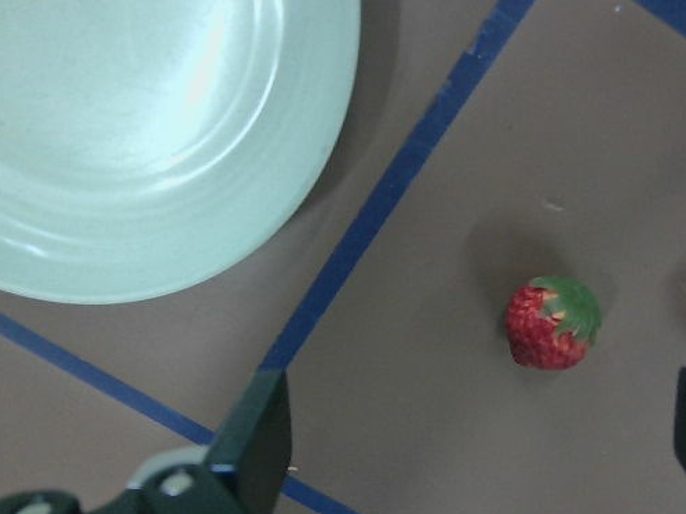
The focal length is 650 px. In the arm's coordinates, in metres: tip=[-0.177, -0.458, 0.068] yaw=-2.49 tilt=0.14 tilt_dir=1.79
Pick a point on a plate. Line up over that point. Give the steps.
Plate: at (170, 53)
Going straight down, the gripper lands at: (482, 264)
Offset right in the image ≈ -0.102 m
Offset up in the image ≈ 0.075 m
Image right, in the arm's axes = (cos(yaw), sin(yaw)) = (cos(-2.49), sin(-2.49)) = (-0.795, -0.606)
Image up, in the arm's axes = (-sin(yaw), cos(yaw)) = (0.606, -0.795)
Move = offset right * image right + offset up * image up = -0.102 * (-0.795, -0.606) + 0.075 * (0.606, -0.795) = (0.127, 0.002) m
Goal = tip + move = (-0.177, -0.458) + (0.127, 0.002) = (-0.050, -0.456) m
Length of the move = sqrt(0.127^2 + 0.002^2) = 0.127 m
Lined up already (within 0.02 m)? 0.127 >= 0.02, so no
